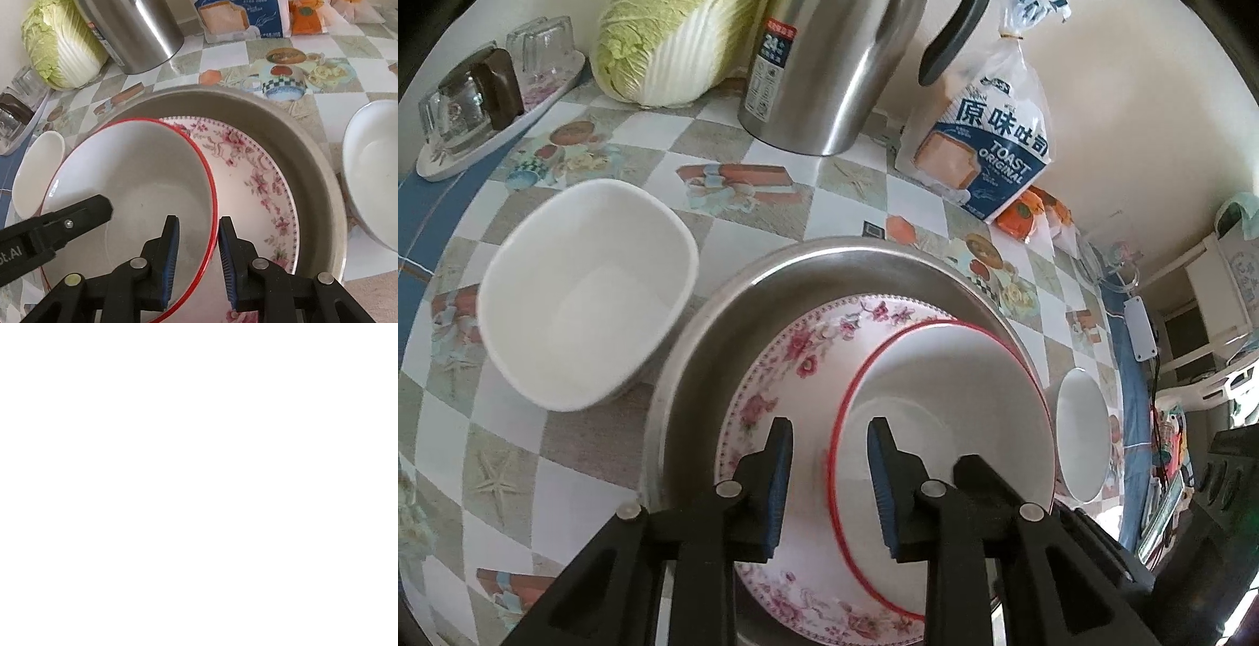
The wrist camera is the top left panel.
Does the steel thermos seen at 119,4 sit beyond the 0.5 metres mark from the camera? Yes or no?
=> No.
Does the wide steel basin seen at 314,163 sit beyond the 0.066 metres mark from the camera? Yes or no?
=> Yes.
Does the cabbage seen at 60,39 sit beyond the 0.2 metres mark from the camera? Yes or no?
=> Yes.
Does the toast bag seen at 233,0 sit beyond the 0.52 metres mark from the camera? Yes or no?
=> No.
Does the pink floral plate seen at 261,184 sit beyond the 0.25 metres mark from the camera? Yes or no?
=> No.
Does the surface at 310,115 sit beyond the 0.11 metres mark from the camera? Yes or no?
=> Yes.
